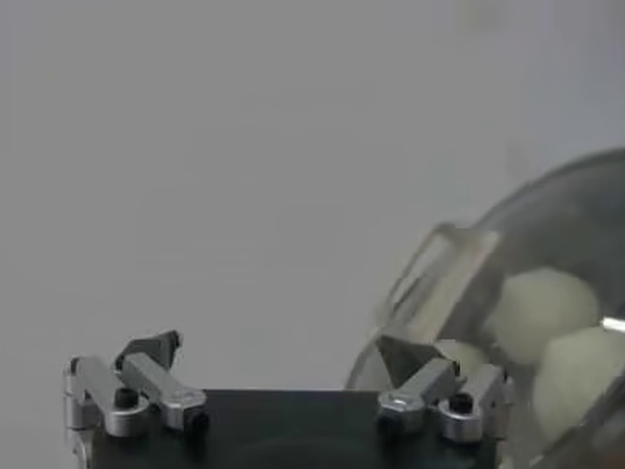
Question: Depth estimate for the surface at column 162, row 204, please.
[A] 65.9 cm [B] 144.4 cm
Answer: [A]

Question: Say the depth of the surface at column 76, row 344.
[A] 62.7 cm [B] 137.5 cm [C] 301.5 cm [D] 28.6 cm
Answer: [A]

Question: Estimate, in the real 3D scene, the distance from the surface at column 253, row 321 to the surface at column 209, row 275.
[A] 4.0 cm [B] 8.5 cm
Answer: [B]

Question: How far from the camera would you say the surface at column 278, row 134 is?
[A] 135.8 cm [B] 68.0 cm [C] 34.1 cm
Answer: [B]

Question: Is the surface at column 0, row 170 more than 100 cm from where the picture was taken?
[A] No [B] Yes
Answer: [A]

